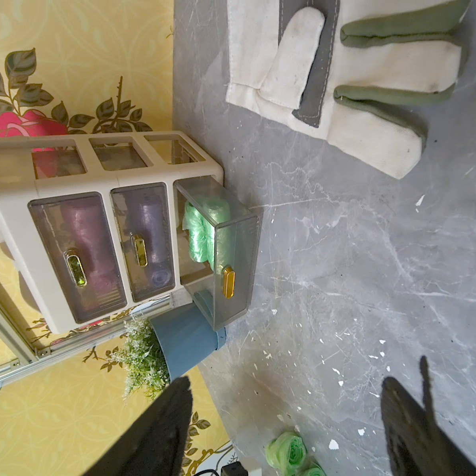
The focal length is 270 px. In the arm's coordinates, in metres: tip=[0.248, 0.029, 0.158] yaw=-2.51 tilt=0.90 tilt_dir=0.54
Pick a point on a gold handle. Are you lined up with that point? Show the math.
Gold handle: pixel (229, 276)
Going straight down, the gripper lands at: (458, 263)
Gap right in the image ≈ -0.229 m
Gap up in the image ≈ -0.093 m
Image right, in the arm's axes = (cos(yaw), sin(yaw)) = (cos(-2.51), sin(-2.51)) = (-0.807, -0.590)
Image up, in the arm's axes = (-sin(yaw), cos(yaw)) = (0.590, -0.807)
Move = gap right × image right + gap up × image up = -0.229 × (-0.807, -0.590) + (-0.093) × (0.590, -0.807) = (0.130, 0.210) m
New position = tip + move = (0.248, 0.029) + (0.130, 0.210) = (0.378, 0.239) m
Length of the move = √(0.130² + 0.210²) = 0.247 m
Lined up (within 0.02 m)? 0.247 ≥ 0.02, so no
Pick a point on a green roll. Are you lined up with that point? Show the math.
Green roll: pixel (285, 450)
Going straight down, the gripper lands at: (458, 263)
Gap right in the image ≈ -0.152 m
Gap up in the image ≈ -0.356 m
Image right, in the arm's axes = (cos(yaw), sin(yaw)) = (cos(-2.51), sin(-2.51)) = (-0.807, -0.590)
Image up, in the arm's axes = (-sin(yaw), cos(yaw)) = (0.590, -0.807)
Move = gap right × image right + gap up × image up = -0.152 × (-0.807, -0.590) + (-0.356) × (0.590, -0.807) = (-0.087, 0.377) m
New position = tip + move = (0.248, 0.029) + (-0.087, 0.377) = (0.161, 0.406) m
Length of the move = √((-0.087)² + 0.377²) = 0.387 m
Lined up (within 0.02 m)? 0.387 ≥ 0.02, so no
